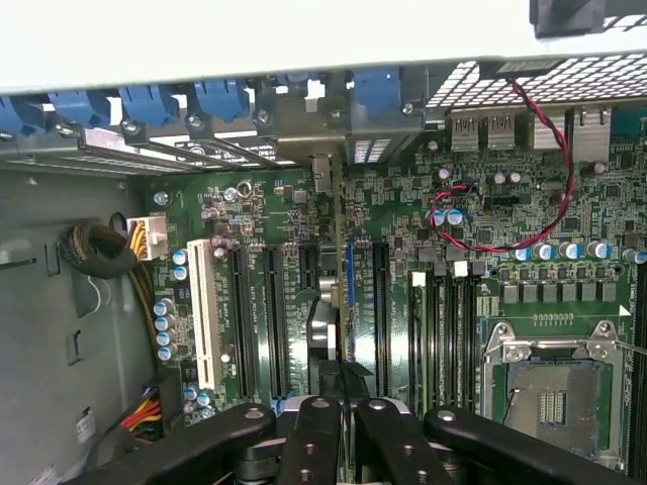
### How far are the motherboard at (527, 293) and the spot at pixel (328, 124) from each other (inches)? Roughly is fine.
Straight line: 6 inches.

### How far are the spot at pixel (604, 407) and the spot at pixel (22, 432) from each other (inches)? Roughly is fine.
Straight line: 11 inches.

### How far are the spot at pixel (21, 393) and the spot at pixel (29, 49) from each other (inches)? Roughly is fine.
Straight line: 5 inches.

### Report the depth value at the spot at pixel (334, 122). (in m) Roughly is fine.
It's roughly 0.11 metres from the lens.

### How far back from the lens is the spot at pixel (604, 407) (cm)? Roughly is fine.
22 centimetres or so.

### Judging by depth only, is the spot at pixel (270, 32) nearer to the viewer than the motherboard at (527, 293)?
Yes

